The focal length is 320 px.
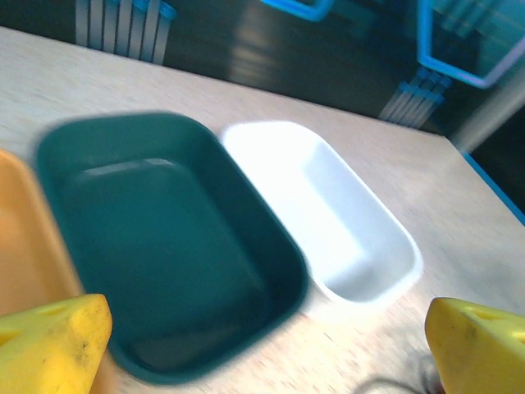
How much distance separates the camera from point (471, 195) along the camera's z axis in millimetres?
662

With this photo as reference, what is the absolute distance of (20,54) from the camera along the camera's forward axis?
409 mm

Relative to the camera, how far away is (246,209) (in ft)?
1.036

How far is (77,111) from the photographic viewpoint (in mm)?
382

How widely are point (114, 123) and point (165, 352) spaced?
21.1 centimetres

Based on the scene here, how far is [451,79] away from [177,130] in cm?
64.4

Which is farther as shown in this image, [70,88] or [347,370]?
[70,88]

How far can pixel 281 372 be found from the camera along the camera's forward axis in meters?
0.272

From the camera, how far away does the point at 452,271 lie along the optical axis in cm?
46.3

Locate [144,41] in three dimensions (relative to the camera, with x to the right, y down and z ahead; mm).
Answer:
(-183, -241, 492)

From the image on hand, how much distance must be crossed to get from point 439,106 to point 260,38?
1.561ft

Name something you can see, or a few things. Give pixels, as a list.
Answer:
- dark strand (394, 383)

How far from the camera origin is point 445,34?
1.997 ft

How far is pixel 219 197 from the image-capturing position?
1.130ft

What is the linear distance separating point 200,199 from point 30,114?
21.2cm

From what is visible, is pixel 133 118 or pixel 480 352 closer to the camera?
pixel 480 352

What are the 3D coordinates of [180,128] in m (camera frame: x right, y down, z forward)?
(-0.088, -0.074, 0.346)

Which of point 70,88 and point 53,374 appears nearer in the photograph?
point 53,374
